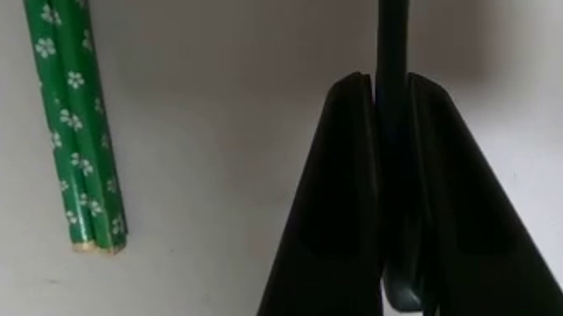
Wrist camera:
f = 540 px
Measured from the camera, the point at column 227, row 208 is 16.5 centimetres away.
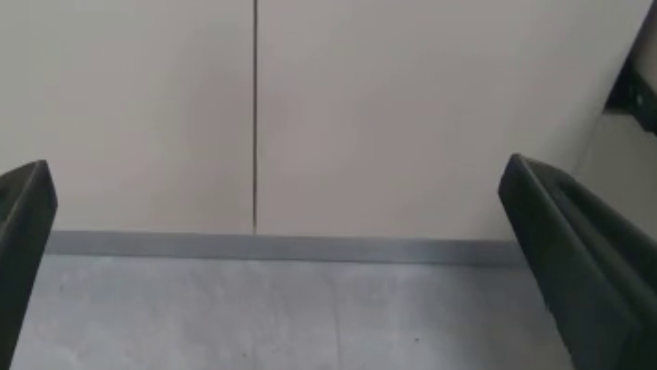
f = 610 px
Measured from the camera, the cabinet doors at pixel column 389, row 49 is 72.3 centimetres away.
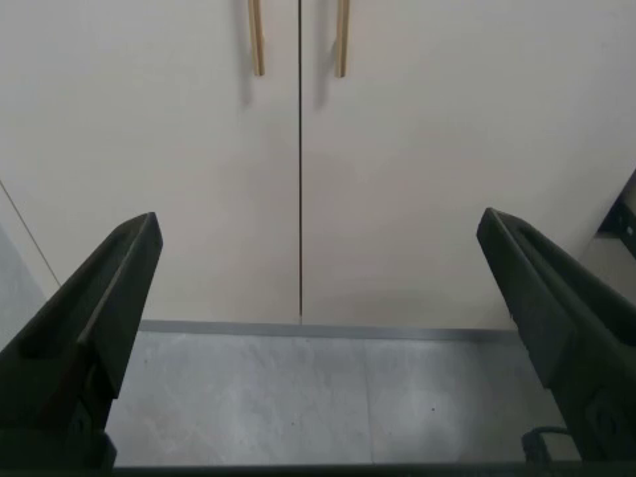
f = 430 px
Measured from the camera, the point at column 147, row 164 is 55.1 centimetres away.
